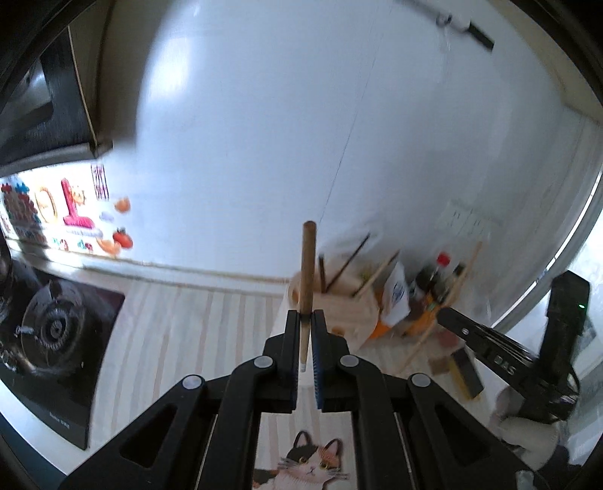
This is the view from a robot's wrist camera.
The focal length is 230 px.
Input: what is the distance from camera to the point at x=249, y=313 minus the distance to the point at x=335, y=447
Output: Roughly 18.3 cm farther from the camera.
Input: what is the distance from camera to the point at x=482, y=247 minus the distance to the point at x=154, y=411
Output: Roughly 46.4 cm farther from the camera.
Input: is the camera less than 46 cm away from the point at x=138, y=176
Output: Yes.
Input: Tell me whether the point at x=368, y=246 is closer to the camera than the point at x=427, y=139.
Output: No.
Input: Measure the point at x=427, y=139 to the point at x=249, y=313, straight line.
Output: That's roughly 50.4 cm.
